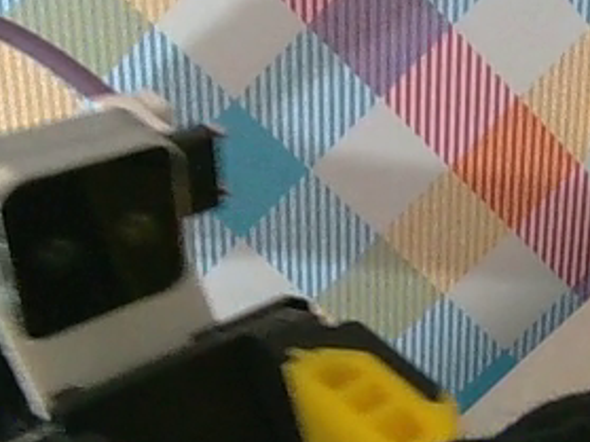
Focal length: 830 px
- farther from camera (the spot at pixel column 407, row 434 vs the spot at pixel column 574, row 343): the spot at pixel column 574, row 343
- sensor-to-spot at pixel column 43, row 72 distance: 69.8 cm
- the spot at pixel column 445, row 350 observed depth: 78.5 cm
